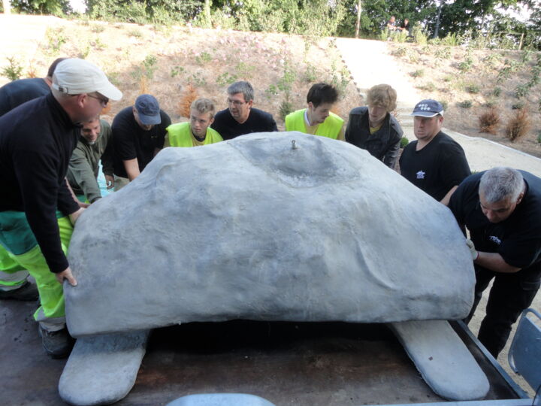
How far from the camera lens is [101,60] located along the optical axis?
8.96 meters

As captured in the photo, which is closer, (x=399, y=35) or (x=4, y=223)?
(x=4, y=223)

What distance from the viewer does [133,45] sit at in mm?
9656

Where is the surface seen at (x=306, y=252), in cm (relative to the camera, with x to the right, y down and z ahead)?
(15, 21, 160)

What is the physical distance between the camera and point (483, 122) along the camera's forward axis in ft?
29.3

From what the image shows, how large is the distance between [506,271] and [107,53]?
32.4 ft

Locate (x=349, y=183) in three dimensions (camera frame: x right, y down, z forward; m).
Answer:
(0.38, -0.09, 1.81)

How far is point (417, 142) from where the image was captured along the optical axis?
2727 millimetres

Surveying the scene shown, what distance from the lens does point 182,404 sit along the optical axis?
3.59 ft

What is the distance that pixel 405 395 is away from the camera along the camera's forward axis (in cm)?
155

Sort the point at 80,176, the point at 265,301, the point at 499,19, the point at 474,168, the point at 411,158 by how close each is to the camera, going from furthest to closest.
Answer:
the point at 499,19 → the point at 474,168 → the point at 411,158 → the point at 80,176 → the point at 265,301

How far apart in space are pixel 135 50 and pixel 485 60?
10329mm

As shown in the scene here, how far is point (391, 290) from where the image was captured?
1.62m

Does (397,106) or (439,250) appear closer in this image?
(439,250)

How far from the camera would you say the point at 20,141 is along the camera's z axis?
54.0 inches

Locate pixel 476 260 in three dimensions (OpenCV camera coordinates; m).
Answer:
(1.07, 0.30, 1.94)

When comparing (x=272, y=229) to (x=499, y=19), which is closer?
(x=272, y=229)

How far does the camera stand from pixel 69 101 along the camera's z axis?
146 centimetres

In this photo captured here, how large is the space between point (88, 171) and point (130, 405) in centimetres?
145

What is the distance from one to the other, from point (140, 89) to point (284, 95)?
329cm

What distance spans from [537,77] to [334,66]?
5.71 metres

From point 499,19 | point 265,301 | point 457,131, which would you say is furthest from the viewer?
point 499,19

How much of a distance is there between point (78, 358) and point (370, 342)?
1337 millimetres
